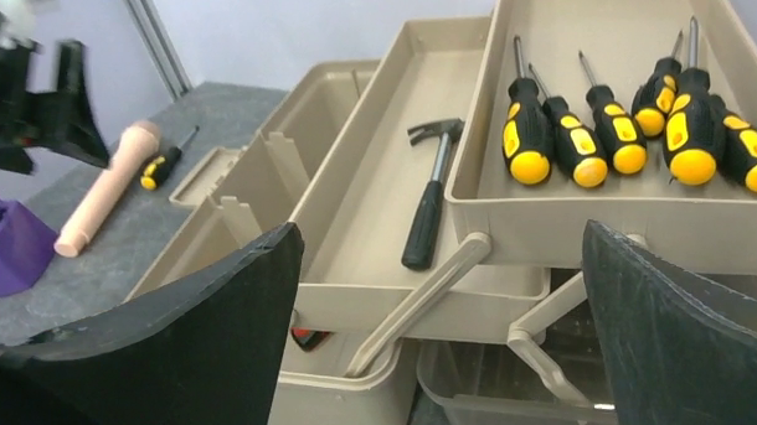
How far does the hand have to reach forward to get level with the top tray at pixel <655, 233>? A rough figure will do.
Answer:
5cm
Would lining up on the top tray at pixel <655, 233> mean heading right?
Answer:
Yes
